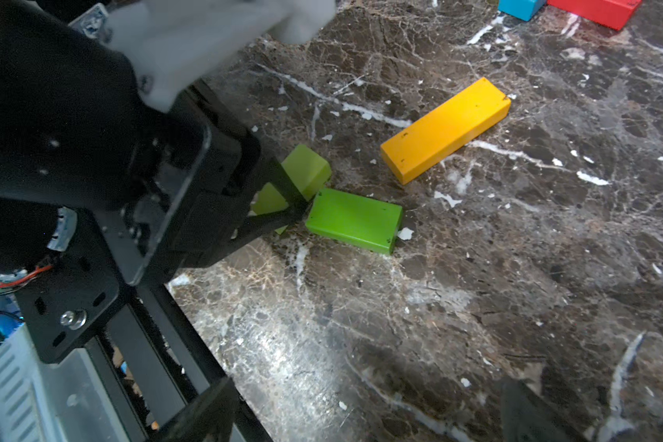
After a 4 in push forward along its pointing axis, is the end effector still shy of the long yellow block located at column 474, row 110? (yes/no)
yes
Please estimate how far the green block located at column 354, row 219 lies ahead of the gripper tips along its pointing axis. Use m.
About 0.099 m along the axis.
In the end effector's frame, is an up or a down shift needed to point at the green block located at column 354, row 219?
To aim directly at the green block located at column 354, row 219, the end effector must shift, in its own frame, up.
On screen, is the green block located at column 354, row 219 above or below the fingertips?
In the picture, the green block located at column 354, row 219 is above the fingertips.
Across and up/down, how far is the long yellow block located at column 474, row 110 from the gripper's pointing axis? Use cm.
It's 7.5 cm to the right and 8.2 cm up.
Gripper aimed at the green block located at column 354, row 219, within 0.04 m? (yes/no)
yes
